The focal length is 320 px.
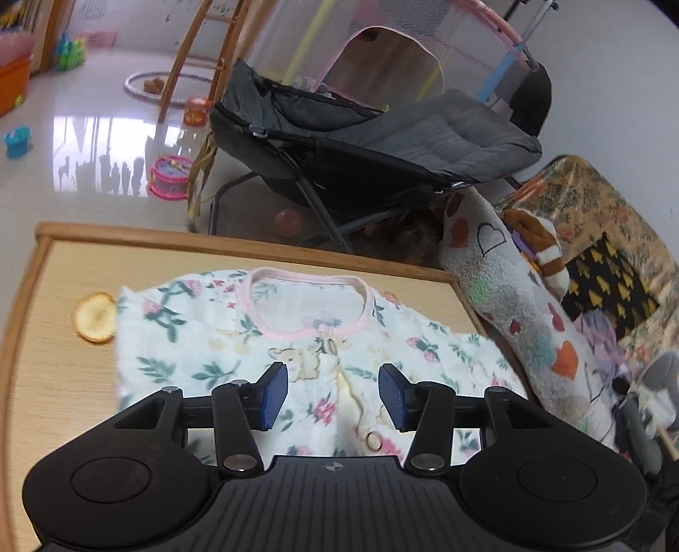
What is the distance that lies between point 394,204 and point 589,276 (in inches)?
34.07

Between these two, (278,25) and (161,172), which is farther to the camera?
(278,25)

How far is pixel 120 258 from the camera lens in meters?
0.212

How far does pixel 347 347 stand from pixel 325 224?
444 mm

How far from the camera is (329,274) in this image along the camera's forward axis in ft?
1.036

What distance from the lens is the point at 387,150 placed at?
903 mm

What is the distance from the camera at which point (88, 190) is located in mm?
807

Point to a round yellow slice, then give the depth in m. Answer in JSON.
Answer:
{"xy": [96, 316], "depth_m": 0.170}

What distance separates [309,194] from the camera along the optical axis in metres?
0.596

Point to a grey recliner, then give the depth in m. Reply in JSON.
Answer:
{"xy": [382, 140], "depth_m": 0.932}

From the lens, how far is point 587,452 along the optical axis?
0.051 metres

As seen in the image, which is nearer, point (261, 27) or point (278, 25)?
point (278, 25)

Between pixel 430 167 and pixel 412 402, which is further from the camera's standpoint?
pixel 430 167

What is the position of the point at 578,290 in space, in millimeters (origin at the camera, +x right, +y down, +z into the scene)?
(907, -20, 933)

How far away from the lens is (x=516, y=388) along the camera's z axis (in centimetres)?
32.2

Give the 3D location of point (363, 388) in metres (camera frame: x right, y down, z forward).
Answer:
(0.021, 0.071, 0.236)

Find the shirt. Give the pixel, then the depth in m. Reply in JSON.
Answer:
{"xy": [212, 353], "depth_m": 0.193}

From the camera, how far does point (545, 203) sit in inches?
46.90

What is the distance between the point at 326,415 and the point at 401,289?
0.200m

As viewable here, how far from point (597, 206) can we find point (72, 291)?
163.8cm

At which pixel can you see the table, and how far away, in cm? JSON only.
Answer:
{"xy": [64, 297], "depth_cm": 16.6}
